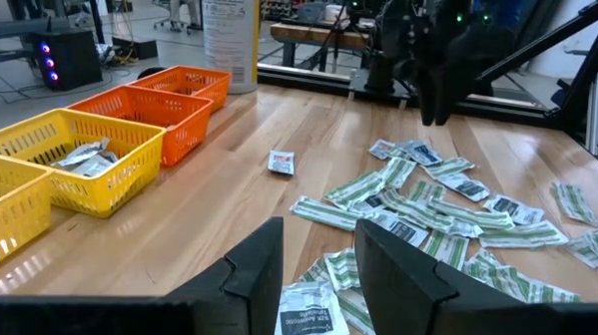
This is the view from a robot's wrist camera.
OK, so which way does the small packet @ (526, 214) need to be slid to line up with the gripper, left or right in this view?

left

Which direction, right or left, takes the gripper closer to the yellow tray @ (38, 141)?

left

Answer down or up: on screen, which way is the small packet @ (526, 214) from the white packet @ (281, 159)?

down

one word, left or right: which side of the yellow tray @ (38, 141) is the white packet @ (281, 159) on in the picture?

right

Direction in the image for moving the small packet @ (526, 214) to the yellow tray @ (38, 141)? Answer up or down.

up

